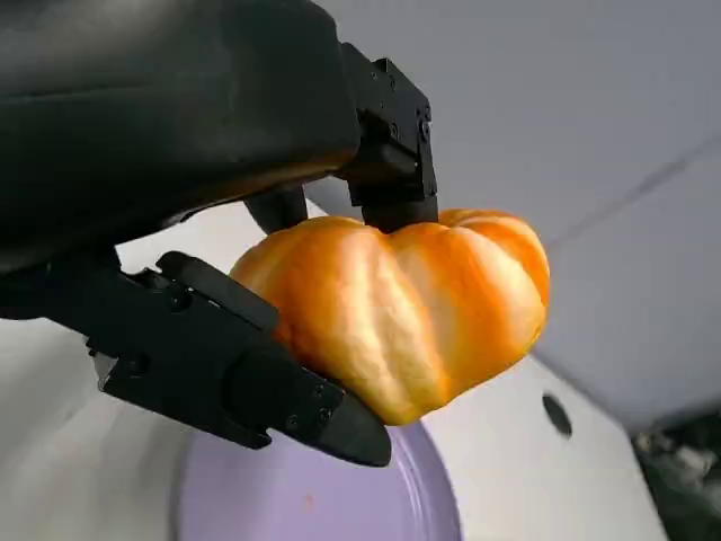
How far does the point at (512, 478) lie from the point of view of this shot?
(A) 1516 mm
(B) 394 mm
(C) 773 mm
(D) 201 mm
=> B
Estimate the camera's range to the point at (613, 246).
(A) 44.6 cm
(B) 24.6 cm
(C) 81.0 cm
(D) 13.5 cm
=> A
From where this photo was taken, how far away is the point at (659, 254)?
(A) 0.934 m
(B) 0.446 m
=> B
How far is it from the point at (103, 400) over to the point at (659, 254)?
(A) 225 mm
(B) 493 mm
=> B
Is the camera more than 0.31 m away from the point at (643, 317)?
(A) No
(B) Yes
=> B
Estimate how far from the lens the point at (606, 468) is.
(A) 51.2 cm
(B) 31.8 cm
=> A
